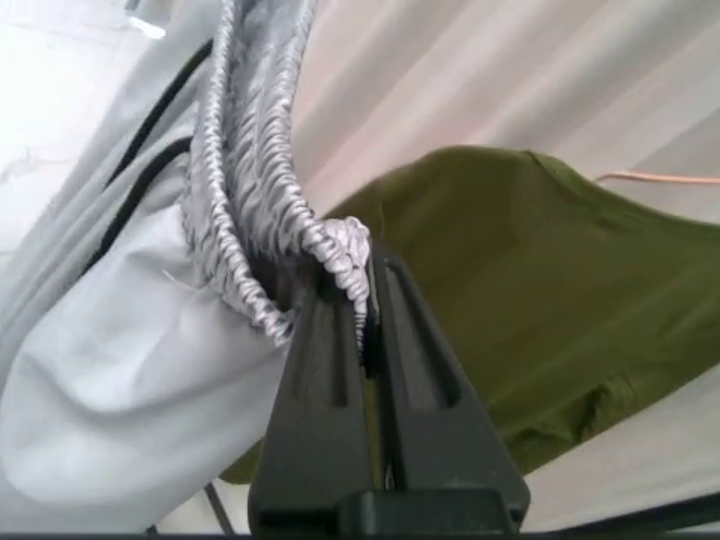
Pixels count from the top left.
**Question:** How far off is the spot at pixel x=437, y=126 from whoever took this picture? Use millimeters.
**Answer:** ~1200 millimeters.

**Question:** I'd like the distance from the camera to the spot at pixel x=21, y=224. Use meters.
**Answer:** ~1.02 meters.

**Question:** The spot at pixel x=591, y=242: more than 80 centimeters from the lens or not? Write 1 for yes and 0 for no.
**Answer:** 0

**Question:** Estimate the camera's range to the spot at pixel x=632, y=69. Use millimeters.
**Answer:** ~947 millimeters.

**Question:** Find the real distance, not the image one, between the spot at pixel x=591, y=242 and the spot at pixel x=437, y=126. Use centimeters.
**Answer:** ~84 centimeters.

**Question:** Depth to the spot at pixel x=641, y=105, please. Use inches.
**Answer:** ~37 inches.

